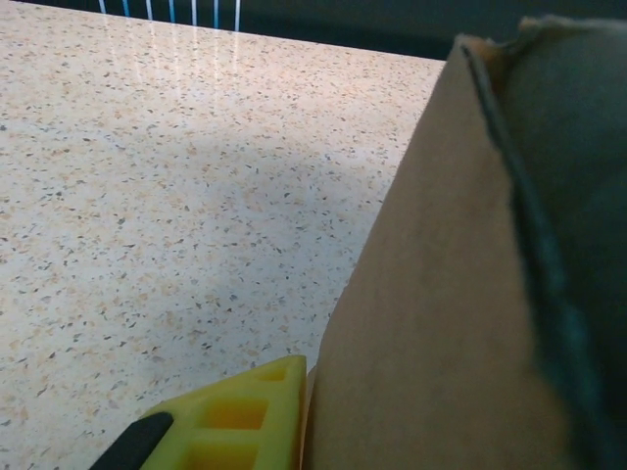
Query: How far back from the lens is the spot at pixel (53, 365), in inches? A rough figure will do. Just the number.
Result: 6
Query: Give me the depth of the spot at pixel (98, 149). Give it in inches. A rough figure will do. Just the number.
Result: 9
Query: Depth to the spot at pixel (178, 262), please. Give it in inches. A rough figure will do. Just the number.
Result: 8
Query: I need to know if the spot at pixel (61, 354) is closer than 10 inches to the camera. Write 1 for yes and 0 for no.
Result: 1
